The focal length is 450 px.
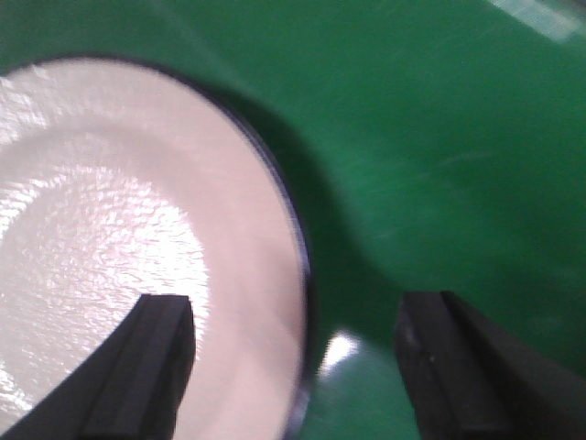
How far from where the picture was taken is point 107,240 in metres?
0.22

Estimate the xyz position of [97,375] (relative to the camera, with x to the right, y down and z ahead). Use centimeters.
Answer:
(-3.4, 3.0, 8.0)

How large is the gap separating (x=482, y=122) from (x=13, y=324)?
250 millimetres

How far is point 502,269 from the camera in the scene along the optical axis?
20.2 centimetres

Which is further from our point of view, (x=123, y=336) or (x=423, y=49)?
(x=423, y=49)

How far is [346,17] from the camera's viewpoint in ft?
0.74

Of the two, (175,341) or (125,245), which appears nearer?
(175,341)

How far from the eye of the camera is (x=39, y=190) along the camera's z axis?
22.7 cm

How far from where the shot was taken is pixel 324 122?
22.6 cm

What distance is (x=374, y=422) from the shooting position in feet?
0.69

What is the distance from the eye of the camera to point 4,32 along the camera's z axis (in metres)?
0.27

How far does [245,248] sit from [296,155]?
0.06m

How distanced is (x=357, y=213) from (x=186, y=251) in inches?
3.31

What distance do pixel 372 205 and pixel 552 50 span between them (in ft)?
0.35

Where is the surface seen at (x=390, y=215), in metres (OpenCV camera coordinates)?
(0.047, 0.005, 0.216)

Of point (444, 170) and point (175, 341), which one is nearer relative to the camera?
point (175, 341)

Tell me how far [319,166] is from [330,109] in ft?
0.10

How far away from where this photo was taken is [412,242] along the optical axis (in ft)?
0.70

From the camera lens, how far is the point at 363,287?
8.52 inches

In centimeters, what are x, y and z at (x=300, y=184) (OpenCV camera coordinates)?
(0.4, -1.0, 22.3)

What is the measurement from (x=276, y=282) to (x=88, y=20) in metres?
0.19
